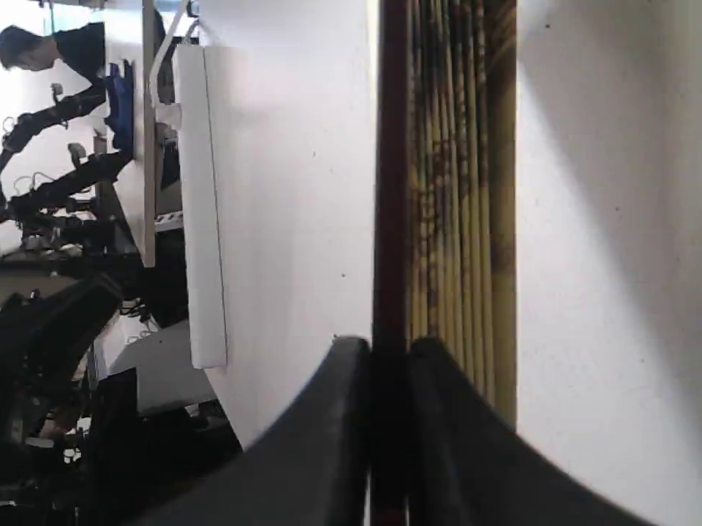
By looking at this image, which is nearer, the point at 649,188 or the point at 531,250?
the point at 649,188

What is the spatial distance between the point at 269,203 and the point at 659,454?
45.7 cm

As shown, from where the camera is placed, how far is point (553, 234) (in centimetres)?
25.3

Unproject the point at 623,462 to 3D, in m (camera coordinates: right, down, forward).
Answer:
(0.094, 0.069, 0.230)

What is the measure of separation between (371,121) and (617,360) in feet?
0.737

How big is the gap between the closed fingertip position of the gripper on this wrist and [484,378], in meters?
0.042

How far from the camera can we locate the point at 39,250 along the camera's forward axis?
2.069 meters

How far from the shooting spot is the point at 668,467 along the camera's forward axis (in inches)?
8.34

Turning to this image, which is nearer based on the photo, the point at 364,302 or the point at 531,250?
the point at 531,250

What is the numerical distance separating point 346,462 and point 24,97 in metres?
4.064

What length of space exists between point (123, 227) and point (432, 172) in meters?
2.230

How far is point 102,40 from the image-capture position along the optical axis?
10.846 ft

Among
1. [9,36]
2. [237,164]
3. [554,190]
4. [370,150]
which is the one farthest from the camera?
[9,36]

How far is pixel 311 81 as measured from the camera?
0.494 meters

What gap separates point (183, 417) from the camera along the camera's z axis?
2.025 m

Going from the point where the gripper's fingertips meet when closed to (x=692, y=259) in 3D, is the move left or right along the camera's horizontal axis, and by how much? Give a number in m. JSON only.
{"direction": "right", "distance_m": 0.095}

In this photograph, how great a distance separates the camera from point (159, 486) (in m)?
1.943

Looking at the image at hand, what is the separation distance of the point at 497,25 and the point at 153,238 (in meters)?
1.662

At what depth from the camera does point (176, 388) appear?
195.8cm

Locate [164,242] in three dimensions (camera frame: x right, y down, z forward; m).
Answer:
(-0.521, -0.058, 1.906)

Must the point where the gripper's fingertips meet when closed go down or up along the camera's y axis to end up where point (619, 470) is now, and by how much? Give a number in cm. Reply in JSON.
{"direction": "down", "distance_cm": 5.0}

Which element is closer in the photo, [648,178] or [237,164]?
[648,178]

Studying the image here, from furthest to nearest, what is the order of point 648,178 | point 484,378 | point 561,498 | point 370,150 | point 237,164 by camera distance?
point 237,164 → point 370,150 → point 648,178 → point 484,378 → point 561,498

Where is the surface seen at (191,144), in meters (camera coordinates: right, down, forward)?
(-0.196, -0.147, 0.830)

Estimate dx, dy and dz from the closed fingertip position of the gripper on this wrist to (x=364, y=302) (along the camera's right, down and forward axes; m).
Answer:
(0.002, 0.003, 0.308)

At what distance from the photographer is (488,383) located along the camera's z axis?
15.6cm

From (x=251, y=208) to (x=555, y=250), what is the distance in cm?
47.1
